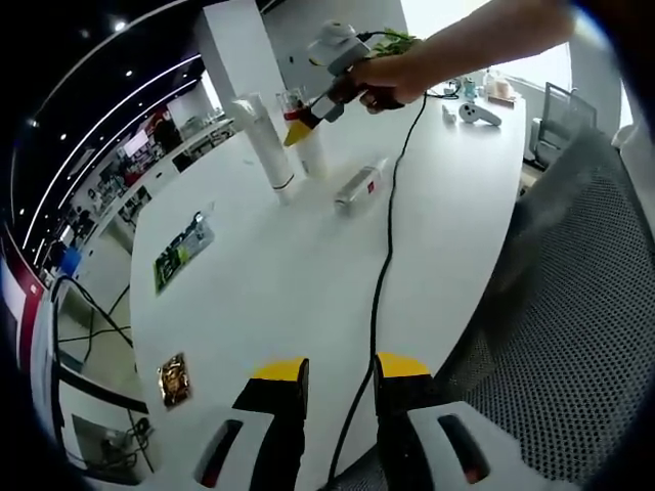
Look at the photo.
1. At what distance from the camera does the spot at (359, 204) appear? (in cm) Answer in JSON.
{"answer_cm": 28.3}
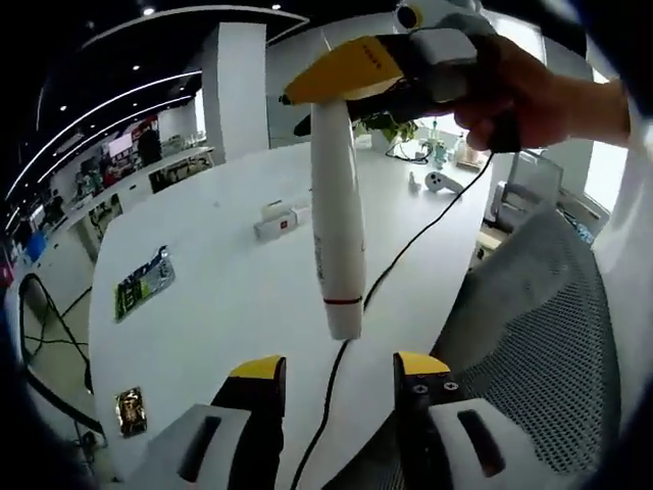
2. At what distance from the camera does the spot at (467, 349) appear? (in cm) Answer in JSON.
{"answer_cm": 19.3}
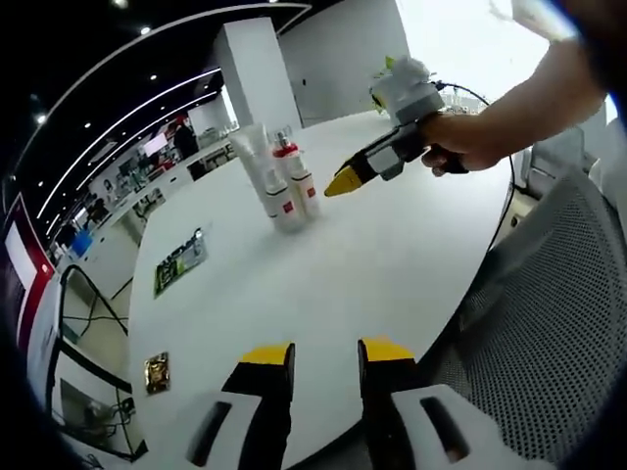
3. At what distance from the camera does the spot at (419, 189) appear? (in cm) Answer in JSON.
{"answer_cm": 36.4}
